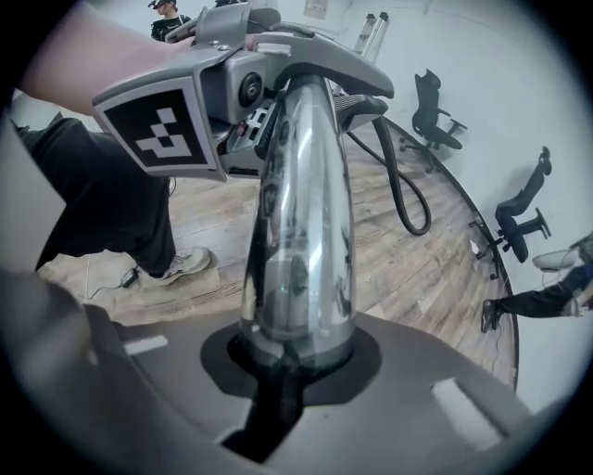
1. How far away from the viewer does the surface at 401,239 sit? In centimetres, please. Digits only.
70.0
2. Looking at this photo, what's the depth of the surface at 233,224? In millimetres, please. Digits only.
633
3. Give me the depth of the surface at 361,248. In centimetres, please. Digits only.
65.0
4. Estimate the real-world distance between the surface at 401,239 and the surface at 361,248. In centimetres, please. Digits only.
29.5
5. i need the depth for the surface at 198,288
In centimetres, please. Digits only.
48.5
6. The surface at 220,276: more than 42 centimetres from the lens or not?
Yes.
